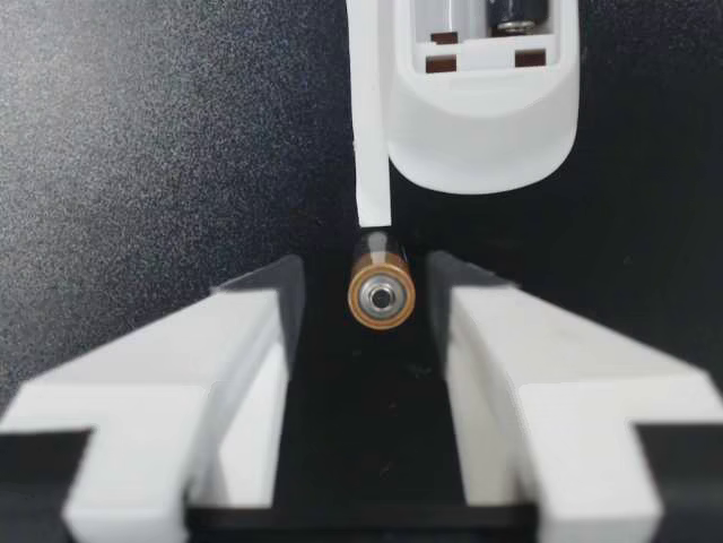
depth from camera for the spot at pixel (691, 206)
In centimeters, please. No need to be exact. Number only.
19

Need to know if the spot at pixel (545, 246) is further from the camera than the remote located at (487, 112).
yes

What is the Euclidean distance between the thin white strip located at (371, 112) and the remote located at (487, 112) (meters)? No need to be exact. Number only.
0.03

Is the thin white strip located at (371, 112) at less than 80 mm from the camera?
no

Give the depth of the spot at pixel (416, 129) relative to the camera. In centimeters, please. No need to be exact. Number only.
17

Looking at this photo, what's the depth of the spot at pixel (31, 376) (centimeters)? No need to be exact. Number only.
20

